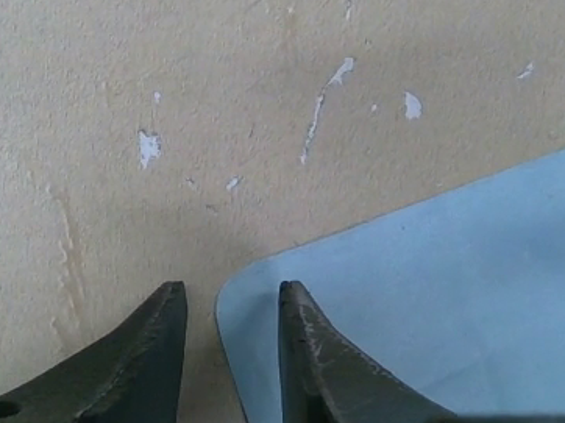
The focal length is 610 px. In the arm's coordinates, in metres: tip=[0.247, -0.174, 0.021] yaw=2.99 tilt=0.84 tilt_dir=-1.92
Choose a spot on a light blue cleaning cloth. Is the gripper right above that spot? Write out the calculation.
Light blue cleaning cloth: at (512, 295)
Where the gripper would land: (226, 289)
Gap right in the image ≈ 0.084 m
Gap up in the image ≈ -0.005 m
Image right, in the arm's axes = (cos(yaw), sin(yaw)) = (cos(2.99), sin(2.99)) = (-0.989, 0.151)
Image up, in the arm's axes = (-sin(yaw), cos(yaw)) = (-0.151, -0.989)
Move = gap right · image right + gap up · image up = 0.084 · (-0.989, 0.151) + (-0.005) · (-0.151, -0.989) = (-0.082, 0.018) m
Goal = tip + move = (0.247, -0.174) + (-0.082, 0.018) = (0.165, -0.156) m
Distance to move = √((-0.082)² + 0.018²) = 0.084 m
Lined up (within 0.02 m)? 0.084 ≥ 0.02, so no
